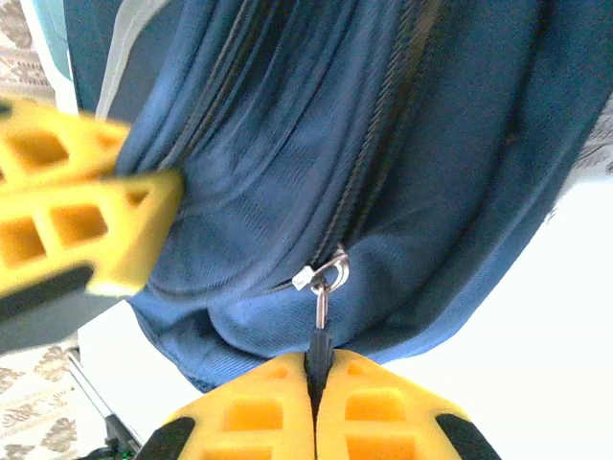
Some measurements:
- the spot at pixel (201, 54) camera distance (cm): 7.4
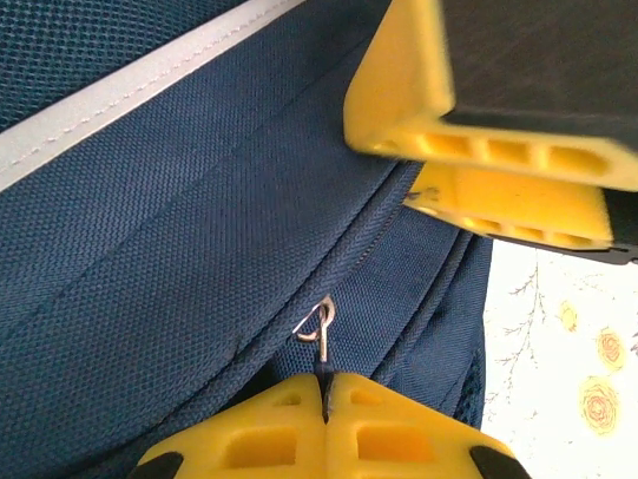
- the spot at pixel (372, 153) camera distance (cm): 10.8
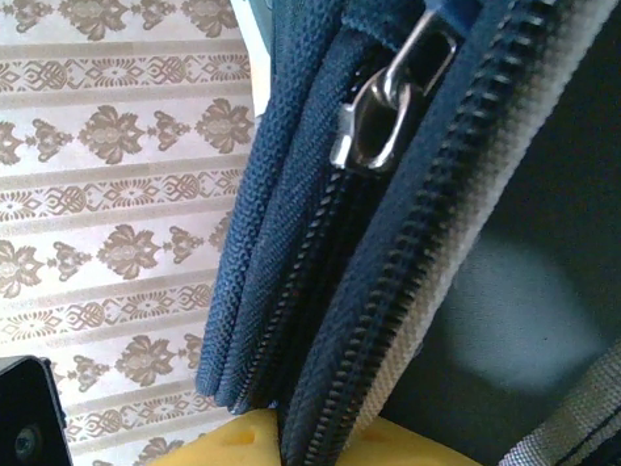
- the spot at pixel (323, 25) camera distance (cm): 7.6
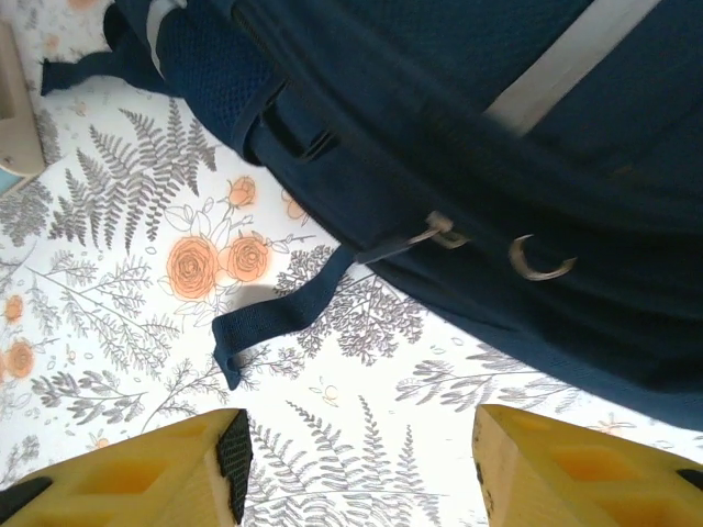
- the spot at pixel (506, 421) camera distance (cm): 8.0
